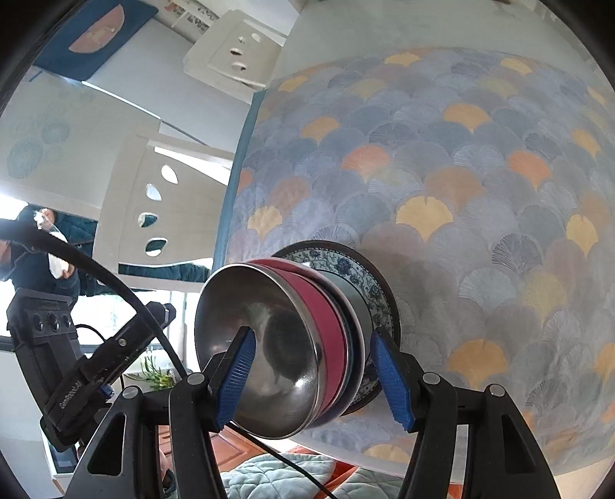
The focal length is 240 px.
Camera-to-fan-patterned matt tablecloth at (461, 173) range?
Estimated at 7.4 inches.
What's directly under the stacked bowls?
A dark-rimmed patterned plate
From where the camera sits, does the glazed blue-patterned ceramic plate at (346, 269) lie nearer than the point at (269, 361)? (Y/N)
N.
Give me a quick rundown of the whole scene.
A black gripper is positioned around nested bowls sitting on a plate, close to the edge of a table with a scalloped pastel cover. White chairs with cut-out backs stand along the table's side, and the rest of the tabletop in view is mostly clear.
What distance separates point (230, 236) from the glazed blue-patterned ceramic plate at (346, 269)?
roughly 7.4 inches
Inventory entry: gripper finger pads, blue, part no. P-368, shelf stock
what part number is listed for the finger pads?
The finger pads are listed as part number P-368.
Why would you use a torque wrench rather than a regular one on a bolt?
It lets you tighten the bolt to a specified torque, so it's neither too loose nor overtightened.
Any idea how far point (225, 247) is from the point at (269, 361)?
My estimate is 8.1 inches.
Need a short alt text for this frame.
A two-fingered gripper with blue pads reaches around a stack of bowls at the edge of a dining table.
